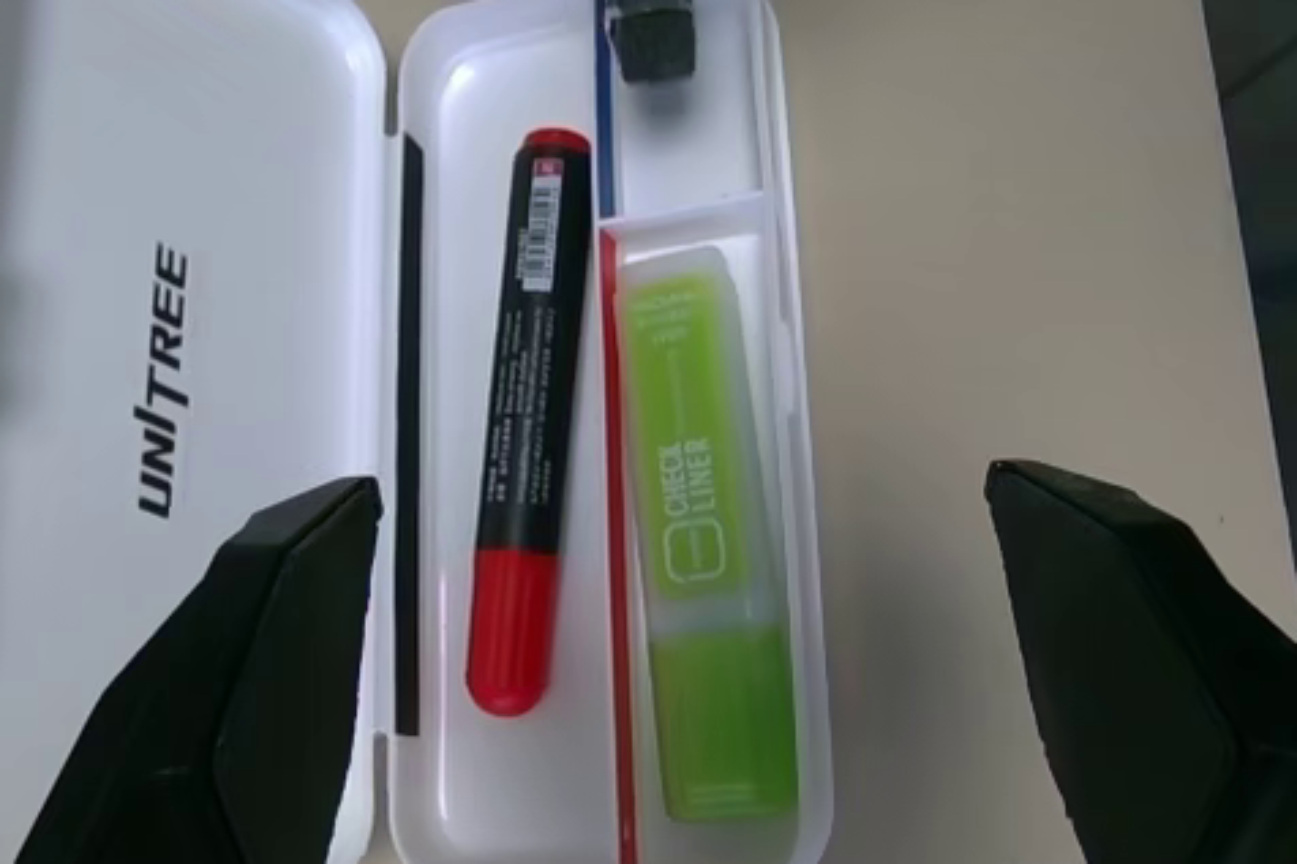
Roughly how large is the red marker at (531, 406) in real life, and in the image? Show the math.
Actual span: about 12.6 cm
Edges: (502, 715), (558, 129)
Span in pixels = sqrt((558 - 502)^2 + (715 - 129)^2) = 589 px
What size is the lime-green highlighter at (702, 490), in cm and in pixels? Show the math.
Actual span: about 11.6 cm
Edges: (679, 252), (735, 819)
Span in pixels = sqrt((735 - 679)^2 + (819 - 252)^2) = 570 px
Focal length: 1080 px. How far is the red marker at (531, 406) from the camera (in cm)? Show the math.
Distance = focal length * actual span / span in pixels = 1080 * 12.6 / 589 = 23.1 cm
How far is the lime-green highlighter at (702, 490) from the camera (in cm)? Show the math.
Distance = focal length * actual span / span in pixels = 1080 * 11.6 / 570 = 22.0 cm
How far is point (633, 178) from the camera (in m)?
0.242
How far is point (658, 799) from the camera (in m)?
0.212
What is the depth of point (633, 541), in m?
0.225
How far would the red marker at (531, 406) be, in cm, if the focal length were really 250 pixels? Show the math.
Distance = focal length * actual span / span in pixels = 250 * 12.6 / 589 = 5.3 cm
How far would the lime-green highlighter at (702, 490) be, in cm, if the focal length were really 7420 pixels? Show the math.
Distance = focal length * actual span / span in pixels = 7420 * 11.6 / 570 = 151.0 cm
